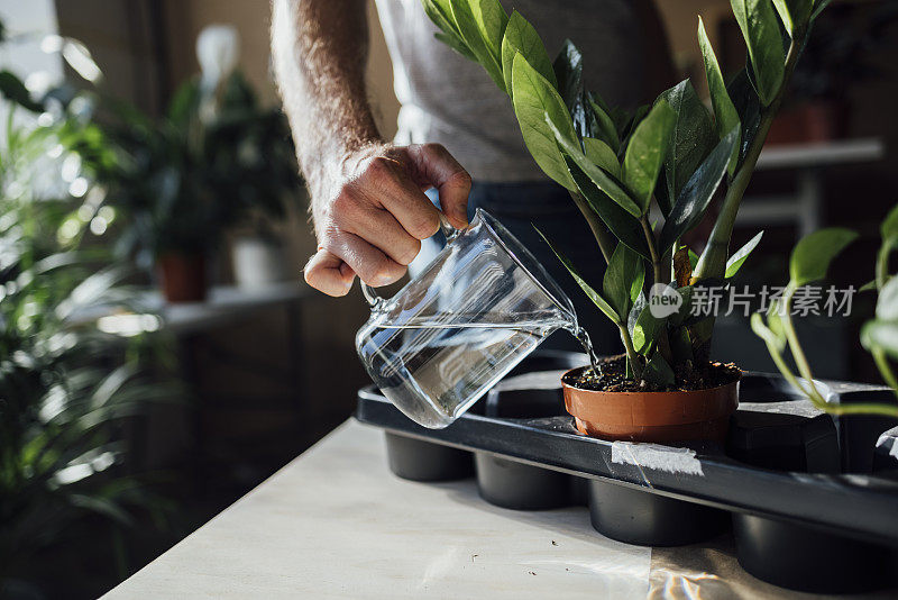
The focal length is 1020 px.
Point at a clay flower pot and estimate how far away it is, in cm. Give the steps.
Location: (653, 412)
Opposite edges: (568, 410), (732, 412)
Size in the image = √((732 - 568)² + (412 - 410)²) = 164 px
Physical size ≈ 9.9 cm
Distance = focal length × physical size / size in the image = 1020 × 9.9 / 164 = 61.6 cm
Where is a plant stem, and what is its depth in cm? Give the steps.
Location: (742, 180)
Opposite edges: (702, 279), (803, 32)
Size in the image = √((803 - 702)² + (279 - 32)²) = 267 px
Physical size ≈ 16.2 cm
Distance = focal length × physical size / size in the image = 1020 × 16.2 / 267 = 61.9 cm
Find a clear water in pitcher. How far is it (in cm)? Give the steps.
Location: (452, 361)
Opposite edges: (374, 379), (585, 332)
Size in the image = √((585 - 374)² + (379 - 332)²) = 216 px
Physical size ≈ 14.2 cm
Distance = focal length × physical size / size in the image = 1020 × 14.2 / 216 = 67.1 cm
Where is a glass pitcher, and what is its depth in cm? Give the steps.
Location: (461, 324)
Opposite edges: (383, 391), (533, 258)
Size in the image = √((533 - 383)² + (391 - 258)²) = 200 px
Physical size ≈ 13.1 cm
Distance = focal length × physical size / size in the image = 1020 × 13.1 / 200 = 66.8 cm
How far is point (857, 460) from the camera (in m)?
0.65
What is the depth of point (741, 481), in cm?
56.3
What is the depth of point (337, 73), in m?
0.86
